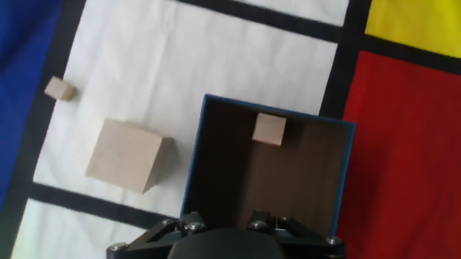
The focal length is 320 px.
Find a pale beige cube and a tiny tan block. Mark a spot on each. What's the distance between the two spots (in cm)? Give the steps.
Pale beige cube: at (127, 155), depth ≈ 31.5 cm
Tiny tan block: at (60, 88), depth ≈ 35.6 cm
Difference across the image ≈ 11.0 cm
Depth difference = 35.6 − 31.5 = 4.1 cm
Distance = √(difference across the image² + depth difference²) = √(11.0² + 4.1²) = 11.7 cm
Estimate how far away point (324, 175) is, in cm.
36.7
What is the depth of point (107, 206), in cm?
37.0
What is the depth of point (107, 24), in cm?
37.5
